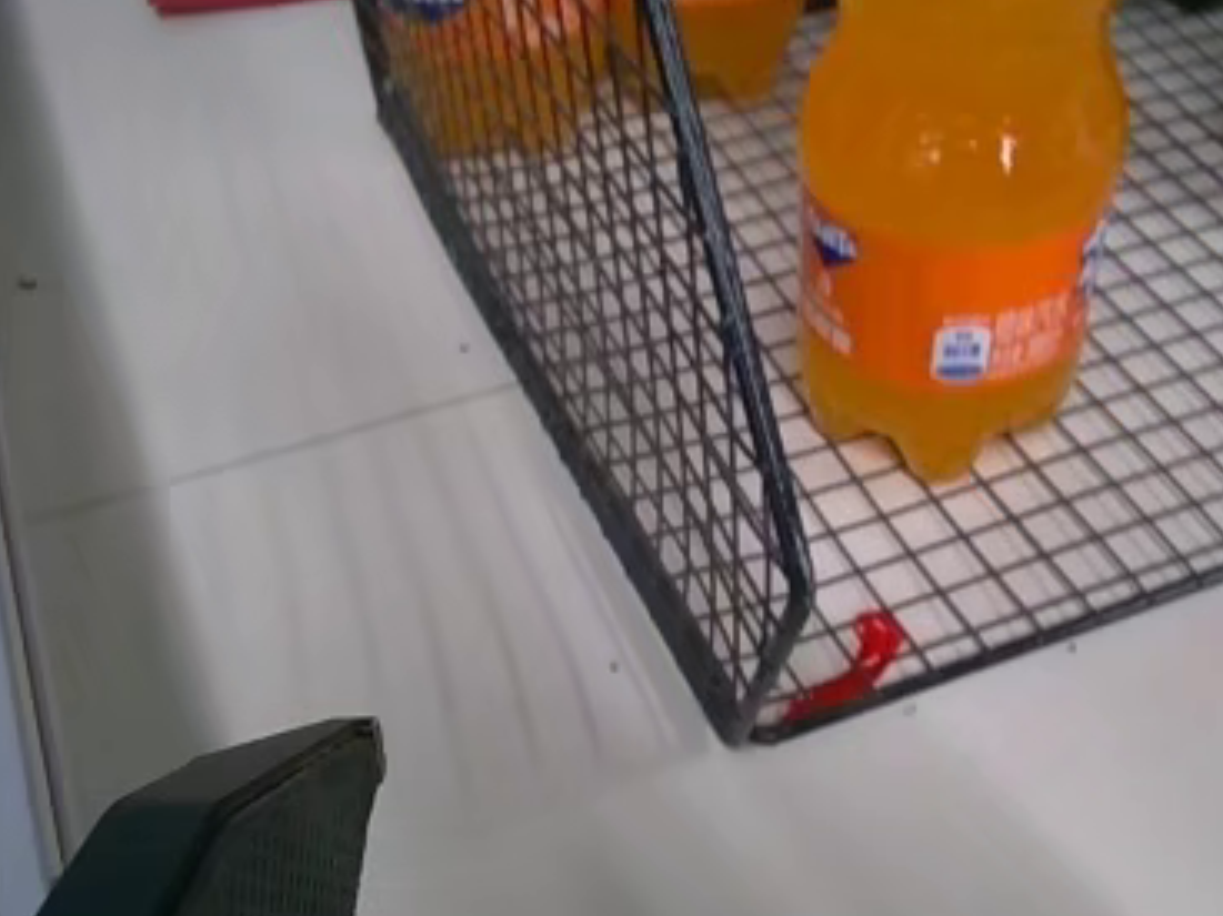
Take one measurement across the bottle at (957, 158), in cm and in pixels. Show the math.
Actual span ≈ 5.9 cm
Opposite edges: (799, 150), (1119, 168)
Span in pixels = sqrt((1119 - 799)^2 + (168 - 150)^2) = 321 px
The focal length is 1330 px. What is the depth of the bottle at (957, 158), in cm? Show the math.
Depth = focal length * actual span / span in pixels = 1330 * 5.9 / 321 = 24.4 cm
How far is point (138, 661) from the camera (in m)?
0.265
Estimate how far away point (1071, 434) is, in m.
0.301
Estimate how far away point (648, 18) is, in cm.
16.6
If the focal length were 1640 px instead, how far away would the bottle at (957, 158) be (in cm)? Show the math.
Depth = focal length * actual span / span in pixels = 1640 * 5.9 / 321 = 30.1 cm
